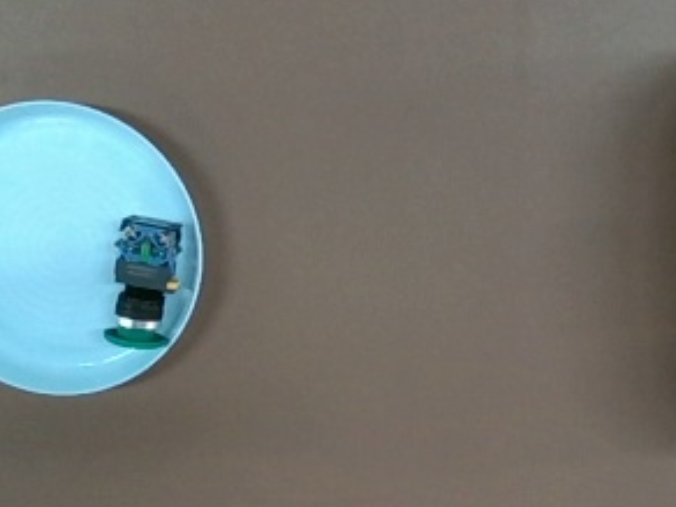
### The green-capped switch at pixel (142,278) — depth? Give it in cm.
Around 54.0 cm.

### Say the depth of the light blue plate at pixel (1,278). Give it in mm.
Around 578 mm.

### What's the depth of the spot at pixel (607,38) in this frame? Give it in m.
Around 0.540 m.

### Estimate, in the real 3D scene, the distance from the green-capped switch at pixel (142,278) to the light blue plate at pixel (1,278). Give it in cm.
Around 10.7 cm.

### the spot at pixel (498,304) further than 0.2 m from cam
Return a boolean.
True

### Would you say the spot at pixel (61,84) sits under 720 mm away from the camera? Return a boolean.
True

